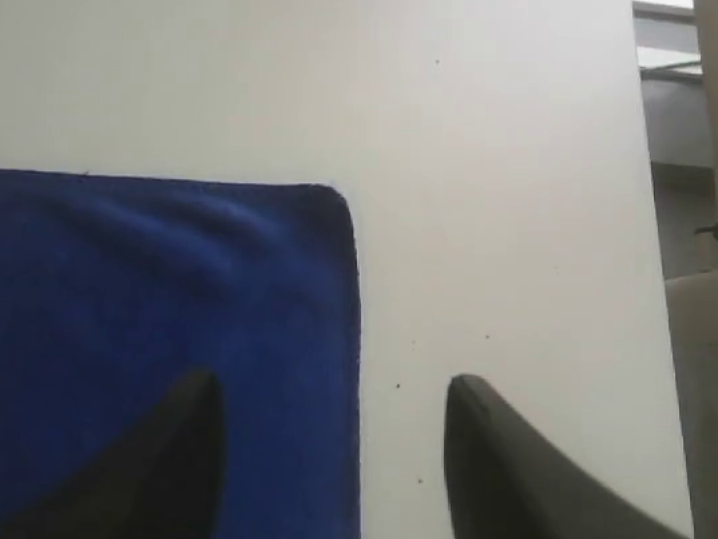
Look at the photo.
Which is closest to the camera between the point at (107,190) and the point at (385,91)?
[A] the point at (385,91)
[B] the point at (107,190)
B

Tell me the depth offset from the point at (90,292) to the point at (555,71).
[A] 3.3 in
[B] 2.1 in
A

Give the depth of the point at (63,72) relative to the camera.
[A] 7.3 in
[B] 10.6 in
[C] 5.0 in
B

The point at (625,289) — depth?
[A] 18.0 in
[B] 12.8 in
B

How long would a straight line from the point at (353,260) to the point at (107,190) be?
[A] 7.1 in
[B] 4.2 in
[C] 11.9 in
B

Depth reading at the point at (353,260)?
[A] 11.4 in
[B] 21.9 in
A

